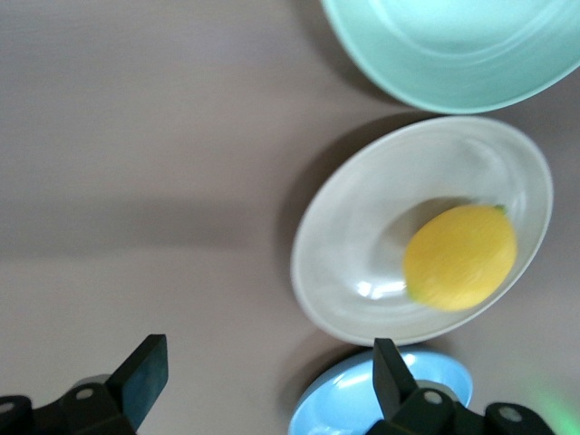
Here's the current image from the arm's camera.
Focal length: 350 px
Query: Find a lemon. Give the pixel, then the depth in cm.
Result: (459, 257), 24.4 centimetres
